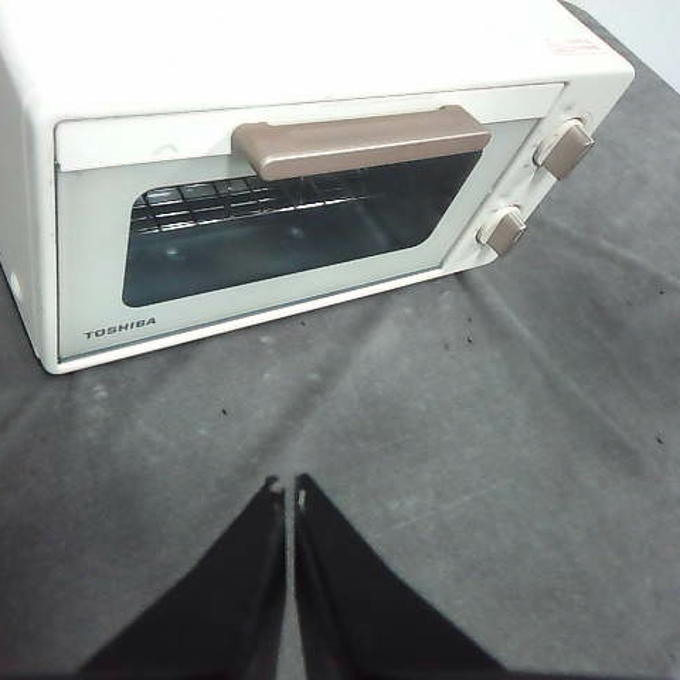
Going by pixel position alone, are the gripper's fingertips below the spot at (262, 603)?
No.

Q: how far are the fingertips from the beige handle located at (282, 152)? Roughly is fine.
It's 7in.

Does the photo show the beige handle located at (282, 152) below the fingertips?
No.

